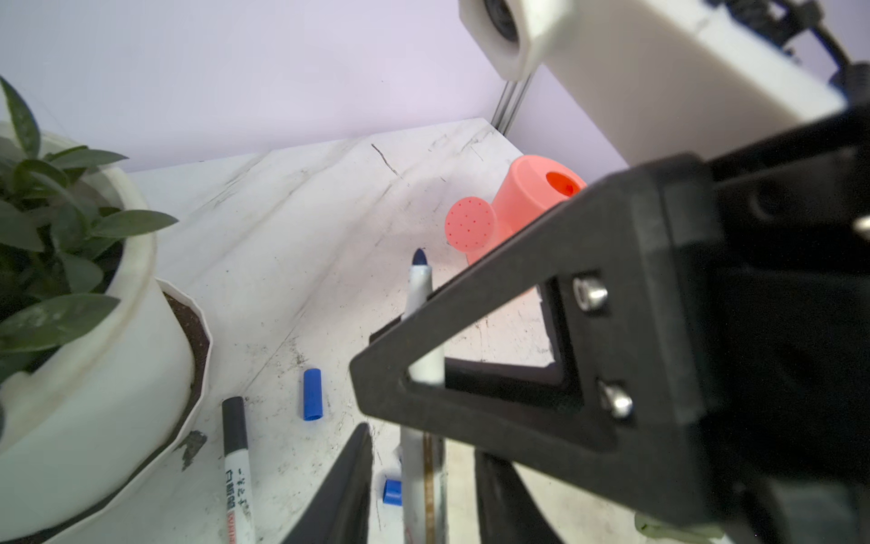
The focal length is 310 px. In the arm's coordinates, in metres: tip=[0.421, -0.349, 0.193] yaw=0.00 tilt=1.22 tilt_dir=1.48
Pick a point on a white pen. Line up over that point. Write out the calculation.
White pen: at (424, 478)
Where the gripper would land: (424, 444)
Error right in the picture: about 0.000 m
Error up in the picture: about -0.009 m
Picture right, in the arm's axes = (cos(yaw), sin(yaw)) = (cos(0.00), sin(0.00)) = (1.000, 0.000)
Picture up, in the arm's axes = (-sin(yaw), cos(yaw)) = (0.000, 1.000)
Move = error right * picture right + error up * picture up = 0.000 * (1.000, 0.000) + (-0.009) * (0.000, 1.000) = (0.000, -0.009) m
Goal = tip + move = (0.421, -0.349) + (0.000, -0.009) = (0.421, -0.358) m
Distance to move = sqrt(0.000^2 + (-0.009)^2) = 0.009 m
Lined up to begin with (within 0.02 m)? 0.009 < 0.02, so yes
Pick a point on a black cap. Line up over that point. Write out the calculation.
Black cap: at (234, 405)
Where the gripper would land: (424, 444)
Error right in the picture: about -0.102 m
Error up in the picture: about 0.056 m
Picture right, in the arm's axes = (cos(yaw), sin(yaw)) = (cos(0.00), sin(0.00)) = (1.000, 0.000)
Picture up, in the arm's axes = (-sin(yaw), cos(yaw)) = (0.000, 1.000)
Move = error right * picture right + error up * picture up = -0.102 * (1.000, 0.000) + 0.056 * (0.000, 1.000) = (-0.102, 0.056) m
Goal = tip + move = (0.421, -0.349) + (-0.102, 0.056) = (0.319, -0.293) m
Distance to move = sqrt((-0.102)^2 + 0.056^2) = 0.116 m
Lined up to begin with (within 0.02 m)? 0.116 >= 0.02, so no
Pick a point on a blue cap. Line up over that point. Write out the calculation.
Blue cap: at (312, 395)
Where the gripper would land: (424, 444)
Error right in the picture: about -0.050 m
Error up in the picture: about 0.067 m
Picture right, in the arm's axes = (cos(yaw), sin(yaw)) = (cos(0.00), sin(0.00)) = (1.000, 0.000)
Picture up, in the arm's axes = (-sin(yaw), cos(yaw)) = (0.000, 1.000)
Move = error right * picture right + error up * picture up = -0.050 * (1.000, 0.000) + 0.067 * (0.000, 1.000) = (-0.050, 0.067) m
Goal = tip + move = (0.421, -0.349) + (-0.050, 0.067) = (0.371, -0.282) m
Distance to move = sqrt((-0.050)^2 + 0.067^2) = 0.084 m
Lined up to begin with (within 0.02 m)? 0.084 >= 0.02, so no
